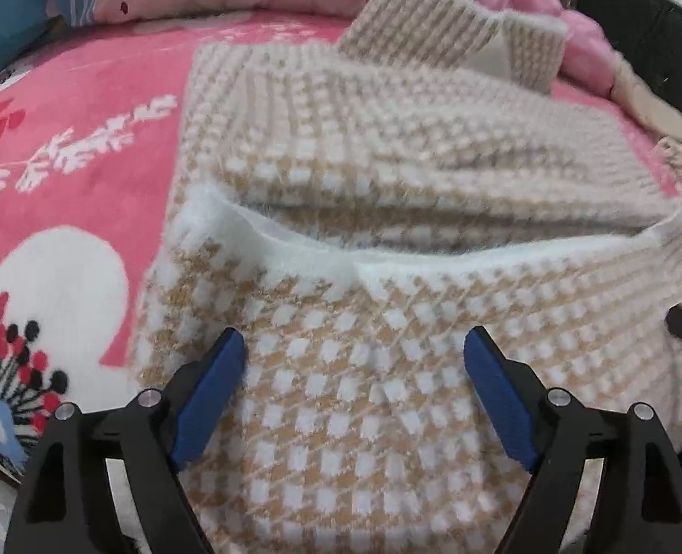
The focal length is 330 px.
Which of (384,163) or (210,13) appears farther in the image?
(210,13)

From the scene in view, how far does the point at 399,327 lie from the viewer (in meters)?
0.12

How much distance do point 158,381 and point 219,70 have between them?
19.0 centimetres

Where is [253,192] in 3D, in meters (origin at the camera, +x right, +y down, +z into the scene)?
(-0.035, -0.033, 0.125)

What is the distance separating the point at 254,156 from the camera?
4.97 inches

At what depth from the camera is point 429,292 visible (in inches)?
4.82

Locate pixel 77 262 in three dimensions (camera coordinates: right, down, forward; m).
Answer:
(-0.133, -0.004, 0.126)

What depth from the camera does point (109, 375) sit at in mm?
108

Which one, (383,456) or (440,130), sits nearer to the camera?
(383,456)

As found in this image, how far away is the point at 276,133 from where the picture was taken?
0.478ft

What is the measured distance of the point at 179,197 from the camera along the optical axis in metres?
0.13

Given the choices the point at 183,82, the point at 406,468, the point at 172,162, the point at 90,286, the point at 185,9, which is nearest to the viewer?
the point at 406,468

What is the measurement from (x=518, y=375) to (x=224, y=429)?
0.10 meters

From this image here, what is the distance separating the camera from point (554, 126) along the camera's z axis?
20.0 cm

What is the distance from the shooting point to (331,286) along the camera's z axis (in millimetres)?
121

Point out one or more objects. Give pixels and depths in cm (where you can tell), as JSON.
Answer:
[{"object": "checked sweater", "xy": [380, 238], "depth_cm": 13.9}, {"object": "pink blanket", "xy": [58, 163]}]

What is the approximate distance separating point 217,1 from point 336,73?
0.36m

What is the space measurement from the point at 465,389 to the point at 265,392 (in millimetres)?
73
